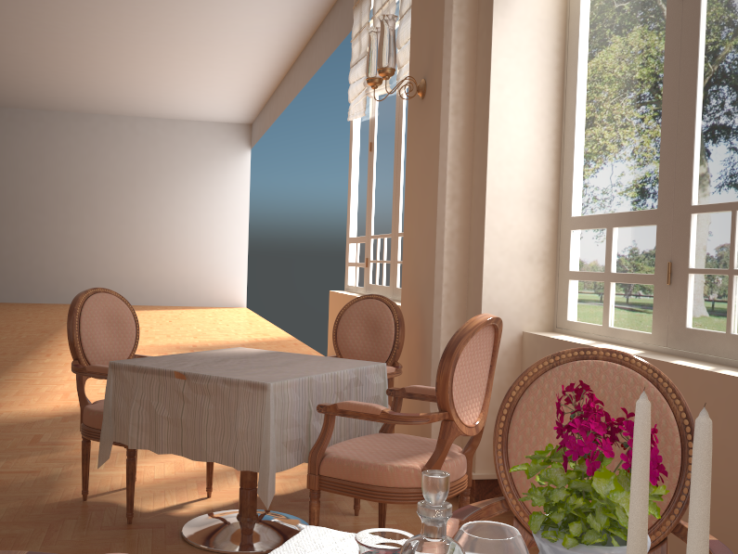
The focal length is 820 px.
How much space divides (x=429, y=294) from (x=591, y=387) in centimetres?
229

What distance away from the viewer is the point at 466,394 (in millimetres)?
2754

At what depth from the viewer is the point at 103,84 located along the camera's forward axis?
46.3 feet

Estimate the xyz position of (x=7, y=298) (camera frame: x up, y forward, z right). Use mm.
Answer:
(-440, 16719, -7457)

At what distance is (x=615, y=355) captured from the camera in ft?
5.43

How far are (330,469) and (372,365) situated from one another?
2.02 ft

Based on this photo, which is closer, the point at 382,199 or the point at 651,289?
the point at 651,289

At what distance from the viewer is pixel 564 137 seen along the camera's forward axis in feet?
12.2

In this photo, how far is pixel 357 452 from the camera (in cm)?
283

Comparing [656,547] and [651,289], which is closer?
[656,547]

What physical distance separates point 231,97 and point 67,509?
12385 mm

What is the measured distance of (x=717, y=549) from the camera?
1.46 metres

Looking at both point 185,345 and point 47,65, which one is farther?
point 47,65

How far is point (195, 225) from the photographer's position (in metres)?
17.6

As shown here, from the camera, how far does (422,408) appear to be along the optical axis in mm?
3953

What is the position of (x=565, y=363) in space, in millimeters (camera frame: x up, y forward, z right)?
(-175, 1679, 397)

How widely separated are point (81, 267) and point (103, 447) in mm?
14890

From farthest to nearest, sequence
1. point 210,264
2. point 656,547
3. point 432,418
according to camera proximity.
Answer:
point 210,264 > point 432,418 > point 656,547

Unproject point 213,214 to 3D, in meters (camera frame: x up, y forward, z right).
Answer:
(1.35, 17.71, -3.38)

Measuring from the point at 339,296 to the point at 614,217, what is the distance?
4401mm

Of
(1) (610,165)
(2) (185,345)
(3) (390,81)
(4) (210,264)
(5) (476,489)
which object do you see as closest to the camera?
(1) (610,165)

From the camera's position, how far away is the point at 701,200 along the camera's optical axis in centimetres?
279

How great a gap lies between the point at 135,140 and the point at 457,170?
14667 millimetres
